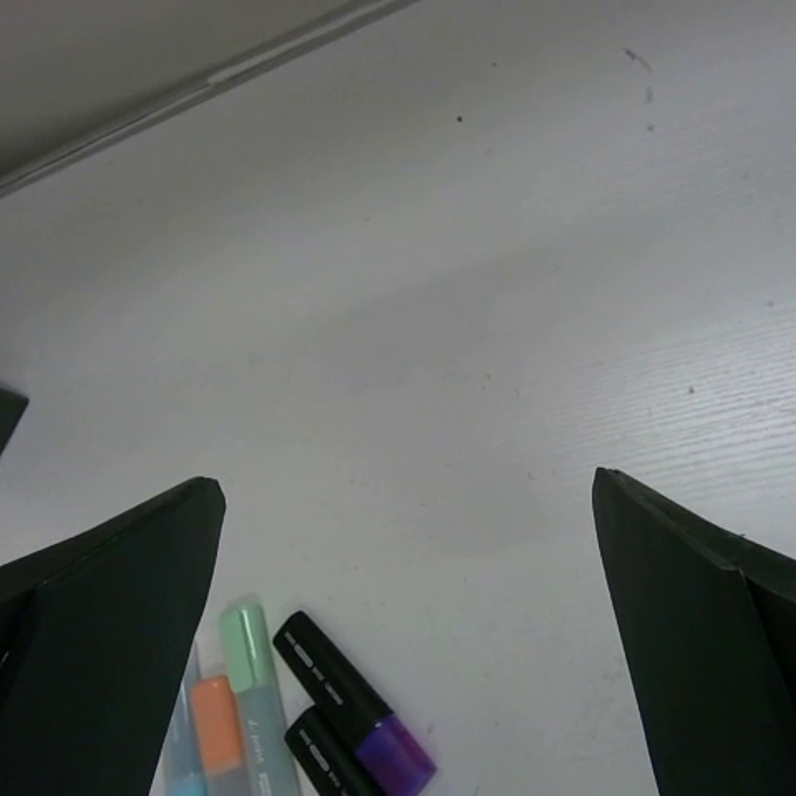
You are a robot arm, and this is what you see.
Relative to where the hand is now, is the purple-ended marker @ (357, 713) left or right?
I'm going with left.
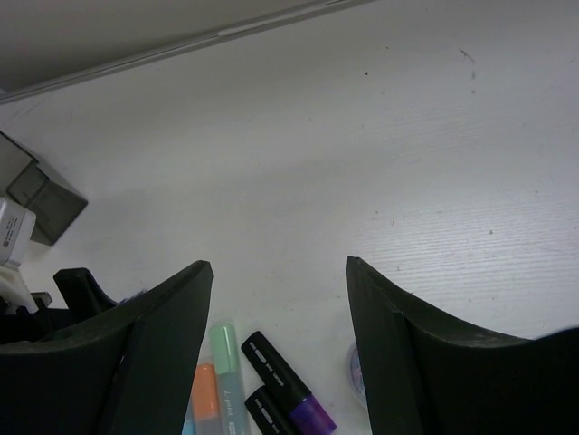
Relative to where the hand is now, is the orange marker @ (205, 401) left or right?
I'm going with left.
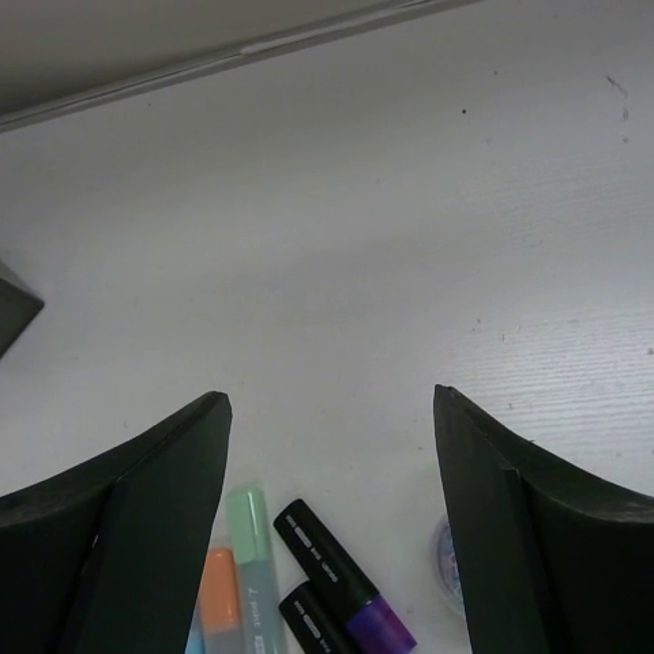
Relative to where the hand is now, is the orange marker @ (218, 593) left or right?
I'm going with left.
